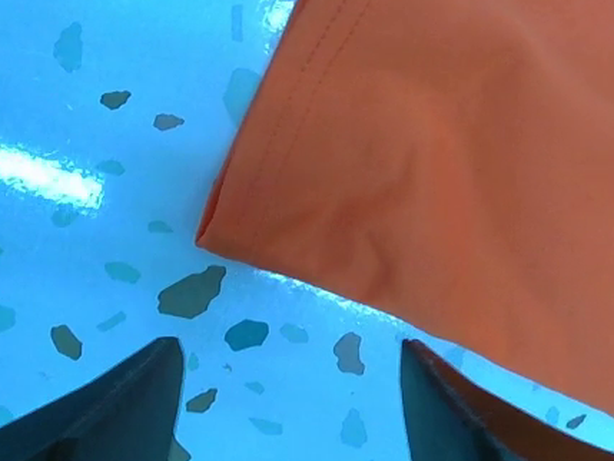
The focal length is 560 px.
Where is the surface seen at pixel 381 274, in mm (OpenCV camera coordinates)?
(27, 16, 203)

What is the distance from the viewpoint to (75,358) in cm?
19.2

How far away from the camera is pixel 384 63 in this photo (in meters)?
0.178

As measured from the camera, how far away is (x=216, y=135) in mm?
180

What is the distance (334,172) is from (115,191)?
0.232 feet

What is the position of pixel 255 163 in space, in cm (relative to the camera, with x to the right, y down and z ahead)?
(-1.6, -2.1, 17.8)

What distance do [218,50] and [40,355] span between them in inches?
4.63

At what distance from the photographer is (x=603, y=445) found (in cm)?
25.3

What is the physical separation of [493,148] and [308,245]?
7.4 centimetres

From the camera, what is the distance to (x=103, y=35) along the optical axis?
0.165m

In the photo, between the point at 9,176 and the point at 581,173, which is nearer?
the point at 9,176

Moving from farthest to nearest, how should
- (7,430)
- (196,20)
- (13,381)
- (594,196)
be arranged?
(594,196) > (13,381) > (196,20) > (7,430)

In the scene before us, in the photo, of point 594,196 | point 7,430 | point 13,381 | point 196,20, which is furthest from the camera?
point 594,196

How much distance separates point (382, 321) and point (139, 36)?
0.128 meters

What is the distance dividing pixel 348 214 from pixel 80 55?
9.6 centimetres

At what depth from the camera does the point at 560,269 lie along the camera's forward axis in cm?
21.9

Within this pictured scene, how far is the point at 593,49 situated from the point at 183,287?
0.165 meters

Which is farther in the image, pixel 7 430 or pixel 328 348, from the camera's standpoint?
pixel 328 348

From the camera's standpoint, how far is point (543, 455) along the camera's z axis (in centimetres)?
7.2

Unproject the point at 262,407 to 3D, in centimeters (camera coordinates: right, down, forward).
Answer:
(-1.7, 6.8, 21.2)

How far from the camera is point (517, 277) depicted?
216 mm

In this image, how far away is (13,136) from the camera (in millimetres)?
169

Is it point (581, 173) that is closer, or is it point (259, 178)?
point (259, 178)
